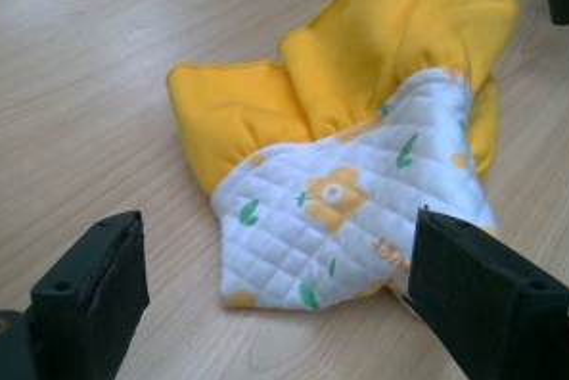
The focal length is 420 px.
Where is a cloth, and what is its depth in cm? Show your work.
Position in the image: (338, 137)
Endpoints: (201, 185), (496, 106)
Apparent size = √((496 - 201)² + (185 - 106)²) = 305 px
True size ≈ 14.8 cm
Distance = focal length × true size / apparent size = 420 × 14.8 / 305 = 20.4 cm
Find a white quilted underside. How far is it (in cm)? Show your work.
Position in the image: (311, 256)
Endpoints: (223, 275), (470, 152)
Apparent size = √((470 - 223)² + (275 - 152)²) = 276 px
True size ≈ 10.9 cm
Distance = focal length × true size / apparent size = 420 × 10.9 / 276 = 16.6 cm
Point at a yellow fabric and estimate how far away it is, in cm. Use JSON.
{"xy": [391, 29], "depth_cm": 18.0}
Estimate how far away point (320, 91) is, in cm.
21.0
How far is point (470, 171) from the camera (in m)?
0.144
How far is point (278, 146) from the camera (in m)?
0.200
